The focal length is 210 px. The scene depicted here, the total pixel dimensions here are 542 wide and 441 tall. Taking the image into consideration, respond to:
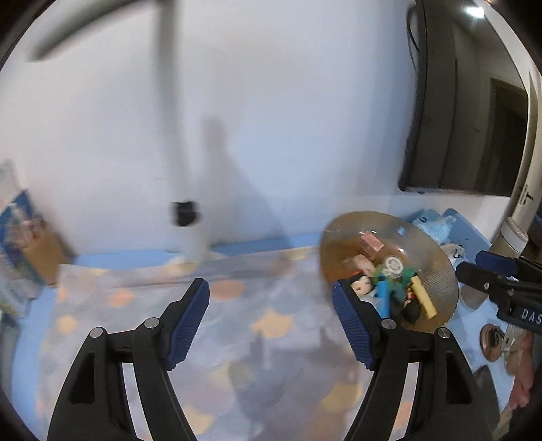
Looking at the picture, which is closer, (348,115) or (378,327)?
(378,327)

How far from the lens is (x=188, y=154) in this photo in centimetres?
29.3

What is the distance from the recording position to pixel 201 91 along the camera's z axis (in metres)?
0.241

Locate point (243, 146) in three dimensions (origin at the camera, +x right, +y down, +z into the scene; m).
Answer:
(-0.039, -0.124, 0.305)

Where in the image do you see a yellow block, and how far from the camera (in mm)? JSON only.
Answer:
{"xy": [423, 297], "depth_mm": 244}

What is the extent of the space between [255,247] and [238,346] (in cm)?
19.9

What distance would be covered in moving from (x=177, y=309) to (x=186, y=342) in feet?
0.050

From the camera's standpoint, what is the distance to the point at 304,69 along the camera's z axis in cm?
24.6

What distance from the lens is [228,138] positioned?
0.293 meters

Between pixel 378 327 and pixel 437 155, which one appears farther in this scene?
pixel 437 155

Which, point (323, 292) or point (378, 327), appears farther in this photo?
point (323, 292)

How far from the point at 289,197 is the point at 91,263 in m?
0.448

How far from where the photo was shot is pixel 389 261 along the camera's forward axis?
0.349m

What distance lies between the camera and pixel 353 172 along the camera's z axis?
1.219 feet

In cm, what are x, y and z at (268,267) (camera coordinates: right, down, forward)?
(0.1, 6.7, 33.6)

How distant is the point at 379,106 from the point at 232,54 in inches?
10.48

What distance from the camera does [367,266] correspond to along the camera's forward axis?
344mm

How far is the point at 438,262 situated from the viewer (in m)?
0.294

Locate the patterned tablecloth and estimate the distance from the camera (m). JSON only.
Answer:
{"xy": [237, 326], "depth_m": 0.264}

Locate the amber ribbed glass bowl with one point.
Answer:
(437, 268)
